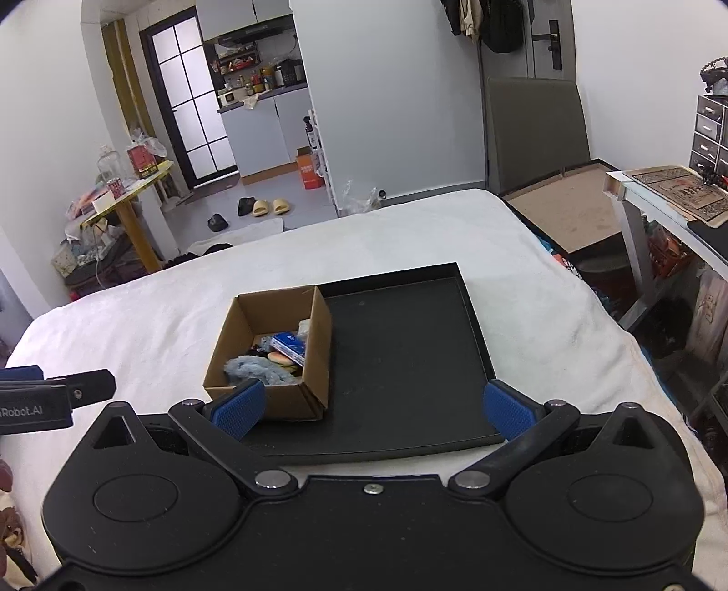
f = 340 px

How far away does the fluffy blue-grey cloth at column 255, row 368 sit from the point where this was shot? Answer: ~42.5 cm
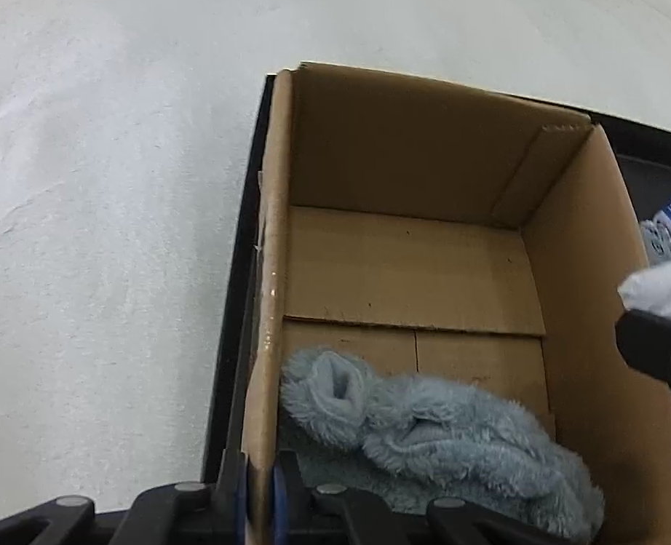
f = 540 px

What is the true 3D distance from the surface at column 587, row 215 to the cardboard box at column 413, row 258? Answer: ~9.3 cm
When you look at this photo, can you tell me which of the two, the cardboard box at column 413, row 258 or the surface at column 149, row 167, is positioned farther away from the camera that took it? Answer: The surface at column 149, row 167
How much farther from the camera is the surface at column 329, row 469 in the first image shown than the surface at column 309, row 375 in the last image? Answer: 22.5 cm
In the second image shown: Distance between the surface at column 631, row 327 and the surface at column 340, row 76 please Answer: ~14.4 cm
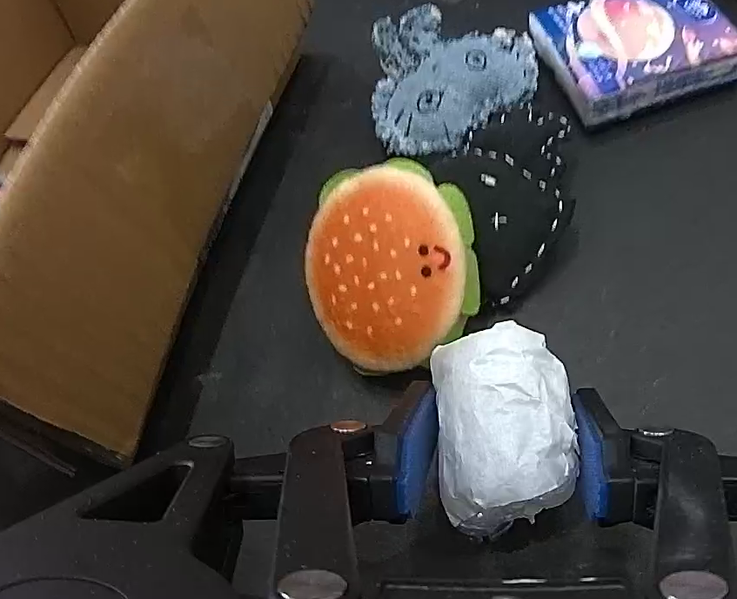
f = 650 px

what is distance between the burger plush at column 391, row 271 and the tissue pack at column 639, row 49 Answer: ~12.3 cm
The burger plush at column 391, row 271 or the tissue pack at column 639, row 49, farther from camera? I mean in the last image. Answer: The tissue pack
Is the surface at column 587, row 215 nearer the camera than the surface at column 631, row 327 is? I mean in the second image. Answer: No
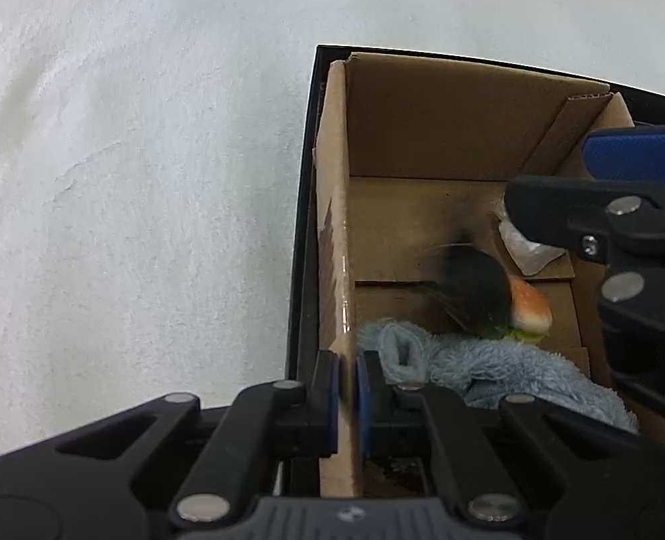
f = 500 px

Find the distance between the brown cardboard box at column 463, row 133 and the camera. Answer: ~25.0 cm
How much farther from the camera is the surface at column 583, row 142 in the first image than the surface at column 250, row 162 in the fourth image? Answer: 59.5 cm
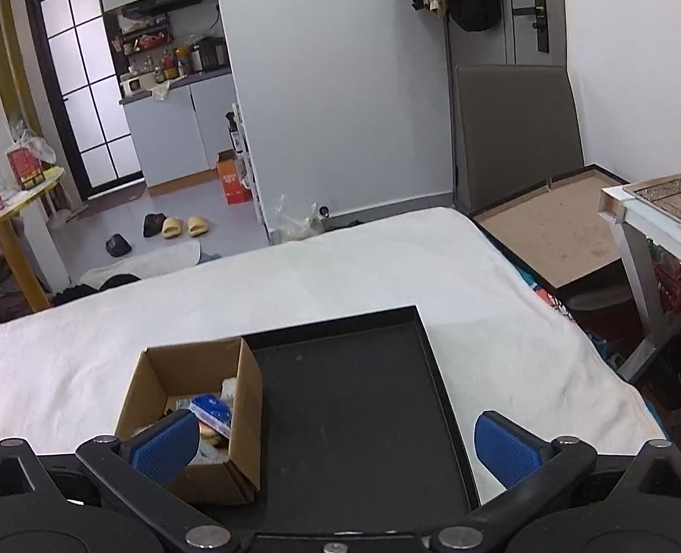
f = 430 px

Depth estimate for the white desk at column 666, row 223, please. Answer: ~41.1 cm
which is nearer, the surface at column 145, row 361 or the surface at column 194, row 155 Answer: The surface at column 145, row 361
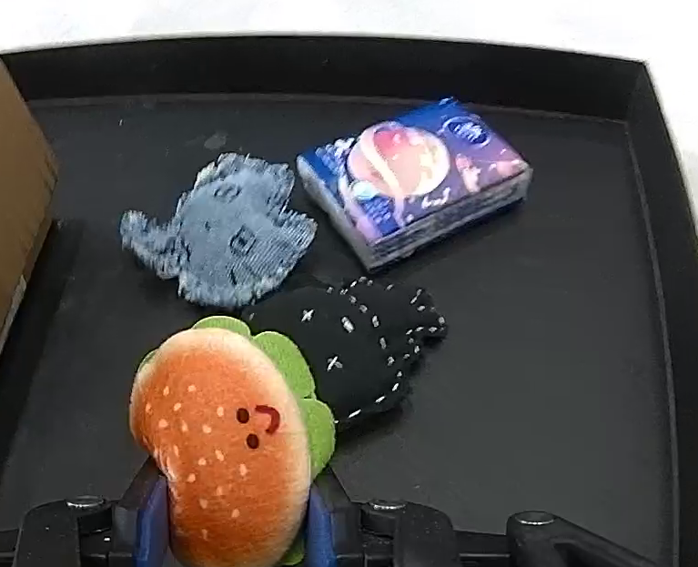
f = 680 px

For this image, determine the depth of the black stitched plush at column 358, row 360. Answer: ~20.4 cm
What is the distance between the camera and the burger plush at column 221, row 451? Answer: ~11.6 cm
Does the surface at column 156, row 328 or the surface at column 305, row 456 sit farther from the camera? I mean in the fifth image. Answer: The surface at column 156, row 328
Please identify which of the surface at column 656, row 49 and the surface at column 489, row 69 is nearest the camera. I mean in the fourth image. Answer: The surface at column 489, row 69
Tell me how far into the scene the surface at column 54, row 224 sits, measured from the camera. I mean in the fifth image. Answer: ~274.6 cm
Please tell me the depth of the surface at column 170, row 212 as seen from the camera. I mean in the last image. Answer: ~26.0 cm
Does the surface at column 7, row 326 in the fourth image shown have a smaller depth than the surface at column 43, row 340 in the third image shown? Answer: No
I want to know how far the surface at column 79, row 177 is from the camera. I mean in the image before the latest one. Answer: ~297.8 cm
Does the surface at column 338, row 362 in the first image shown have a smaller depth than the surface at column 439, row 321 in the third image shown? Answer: No
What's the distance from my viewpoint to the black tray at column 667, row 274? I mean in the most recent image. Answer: ~22.6 cm
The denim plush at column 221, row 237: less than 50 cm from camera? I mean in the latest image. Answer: Yes
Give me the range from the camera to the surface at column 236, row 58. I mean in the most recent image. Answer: ~29.2 cm
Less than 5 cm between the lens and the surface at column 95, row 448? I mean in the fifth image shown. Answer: No
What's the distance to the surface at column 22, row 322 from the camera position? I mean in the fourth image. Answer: ~25.0 cm
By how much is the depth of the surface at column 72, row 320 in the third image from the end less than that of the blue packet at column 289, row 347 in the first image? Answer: 23.9 cm
